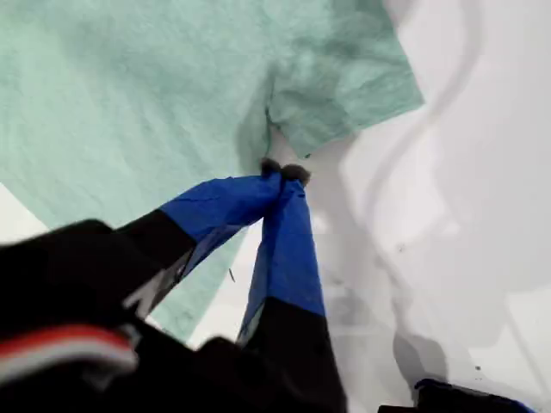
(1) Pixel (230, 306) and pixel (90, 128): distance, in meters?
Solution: Roughly 0.176 m
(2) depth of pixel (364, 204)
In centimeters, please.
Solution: Roughly 27.4 cm
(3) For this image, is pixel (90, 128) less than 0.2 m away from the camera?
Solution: No
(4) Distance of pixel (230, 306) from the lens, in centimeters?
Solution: Roughly 33.7 cm
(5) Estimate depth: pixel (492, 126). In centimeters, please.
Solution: Roughly 23.7 cm
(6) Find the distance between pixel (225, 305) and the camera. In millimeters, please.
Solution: Roughly 338 mm
